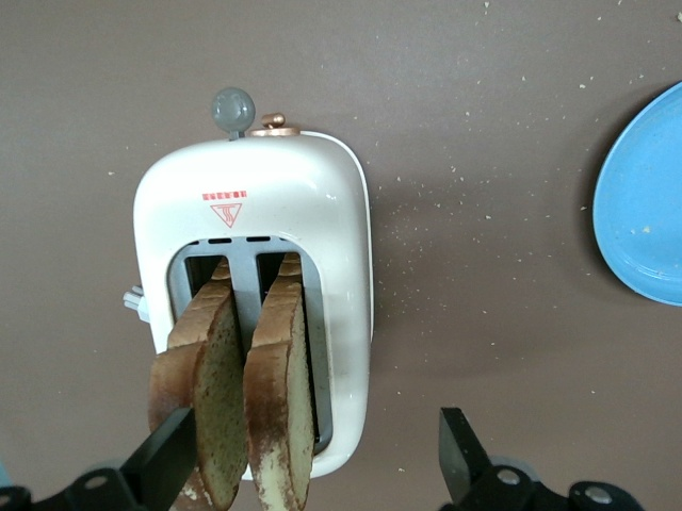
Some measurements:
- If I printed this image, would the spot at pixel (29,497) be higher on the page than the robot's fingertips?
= no
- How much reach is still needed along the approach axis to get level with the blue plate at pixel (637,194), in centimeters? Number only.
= 19.8
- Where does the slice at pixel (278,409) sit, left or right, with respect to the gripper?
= left
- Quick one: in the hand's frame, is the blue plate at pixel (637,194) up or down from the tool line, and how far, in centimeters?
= up by 10.2
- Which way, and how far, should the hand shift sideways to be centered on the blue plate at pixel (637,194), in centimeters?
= right by 26.2
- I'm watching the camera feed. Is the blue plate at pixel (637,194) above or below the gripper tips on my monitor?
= above
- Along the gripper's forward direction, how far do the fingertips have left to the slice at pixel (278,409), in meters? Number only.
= 0.009
